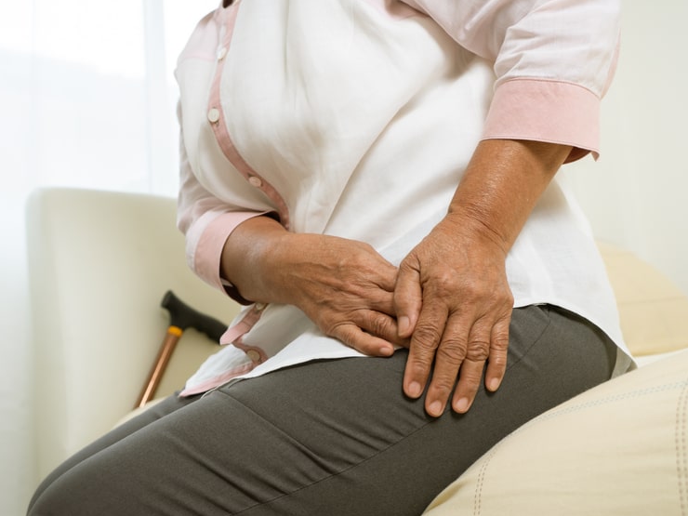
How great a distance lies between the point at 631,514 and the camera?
0.45 m

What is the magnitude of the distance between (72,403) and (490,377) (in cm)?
117

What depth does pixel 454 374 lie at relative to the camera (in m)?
0.62

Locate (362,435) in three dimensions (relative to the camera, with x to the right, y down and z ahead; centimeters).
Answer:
(2, 15, 59)

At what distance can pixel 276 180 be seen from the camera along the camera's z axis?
3.06 ft

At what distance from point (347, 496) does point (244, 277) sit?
1.36ft

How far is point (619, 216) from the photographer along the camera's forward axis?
242cm

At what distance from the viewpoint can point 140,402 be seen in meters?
1.62

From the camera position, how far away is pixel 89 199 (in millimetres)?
1681

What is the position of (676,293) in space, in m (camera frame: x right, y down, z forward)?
(0.95, 0.10, 1.94)

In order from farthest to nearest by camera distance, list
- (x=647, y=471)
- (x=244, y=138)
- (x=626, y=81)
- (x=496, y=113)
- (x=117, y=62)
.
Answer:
1. (x=626, y=81)
2. (x=117, y=62)
3. (x=244, y=138)
4. (x=496, y=113)
5. (x=647, y=471)

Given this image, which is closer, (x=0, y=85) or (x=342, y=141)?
(x=342, y=141)

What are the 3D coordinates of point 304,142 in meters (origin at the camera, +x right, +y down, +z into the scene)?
(-0.05, -0.14, 0.83)

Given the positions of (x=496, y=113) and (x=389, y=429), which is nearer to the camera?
(x=389, y=429)

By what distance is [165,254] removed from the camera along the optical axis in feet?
5.80

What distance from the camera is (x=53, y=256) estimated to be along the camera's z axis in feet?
5.19

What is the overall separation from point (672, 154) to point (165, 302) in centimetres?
168

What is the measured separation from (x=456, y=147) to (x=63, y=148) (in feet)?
4.53

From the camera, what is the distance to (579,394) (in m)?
0.65

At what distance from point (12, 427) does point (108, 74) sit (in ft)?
3.15

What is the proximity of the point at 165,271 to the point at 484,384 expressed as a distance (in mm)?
1263

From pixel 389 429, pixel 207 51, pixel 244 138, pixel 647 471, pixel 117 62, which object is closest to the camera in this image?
pixel 647 471

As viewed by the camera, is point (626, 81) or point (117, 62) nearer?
point (117, 62)
